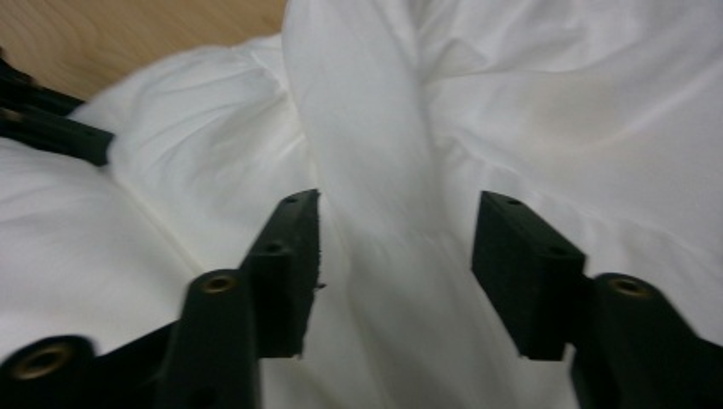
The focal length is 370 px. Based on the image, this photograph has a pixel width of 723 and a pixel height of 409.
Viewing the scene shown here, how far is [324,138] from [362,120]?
0.023 m

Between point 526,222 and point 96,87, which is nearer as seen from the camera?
point 526,222

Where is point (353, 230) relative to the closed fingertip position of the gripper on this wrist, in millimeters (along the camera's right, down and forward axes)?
(-12, 6, 67)

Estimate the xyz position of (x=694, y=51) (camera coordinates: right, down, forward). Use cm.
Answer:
(21.0, -9.6, 23.2)

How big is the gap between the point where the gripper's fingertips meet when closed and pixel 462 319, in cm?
6.6

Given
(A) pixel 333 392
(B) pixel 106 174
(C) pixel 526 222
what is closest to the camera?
(C) pixel 526 222

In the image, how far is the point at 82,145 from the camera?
0.206m

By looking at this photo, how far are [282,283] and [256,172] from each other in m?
0.144

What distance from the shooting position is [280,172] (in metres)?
0.201

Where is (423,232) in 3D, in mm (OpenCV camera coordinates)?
(29, 13, 174)

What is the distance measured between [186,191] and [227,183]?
0.021 metres

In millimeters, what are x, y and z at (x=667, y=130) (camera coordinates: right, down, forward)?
(166, -40, 200)

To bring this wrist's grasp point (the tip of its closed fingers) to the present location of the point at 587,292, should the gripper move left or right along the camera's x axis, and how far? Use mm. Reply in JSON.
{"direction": "right", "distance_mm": 34}

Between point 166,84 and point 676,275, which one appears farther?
point 166,84

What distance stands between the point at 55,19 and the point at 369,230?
333 millimetres

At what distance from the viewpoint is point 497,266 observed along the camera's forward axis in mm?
89

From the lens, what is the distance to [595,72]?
22.8 cm

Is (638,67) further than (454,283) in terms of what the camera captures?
Yes

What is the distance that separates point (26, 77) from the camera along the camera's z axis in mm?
207

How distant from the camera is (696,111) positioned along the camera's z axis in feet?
0.673

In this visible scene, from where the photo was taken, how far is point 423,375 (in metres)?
0.146

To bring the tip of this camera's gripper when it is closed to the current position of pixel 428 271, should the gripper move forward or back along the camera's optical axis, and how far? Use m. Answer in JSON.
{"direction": "forward", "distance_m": 0.050}

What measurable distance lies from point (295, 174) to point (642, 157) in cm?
18.1

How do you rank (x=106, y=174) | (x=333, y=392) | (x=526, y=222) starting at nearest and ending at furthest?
(x=526, y=222)
(x=333, y=392)
(x=106, y=174)

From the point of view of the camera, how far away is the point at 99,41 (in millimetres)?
285

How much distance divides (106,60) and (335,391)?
28.1 cm

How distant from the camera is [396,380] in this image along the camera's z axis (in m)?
0.148
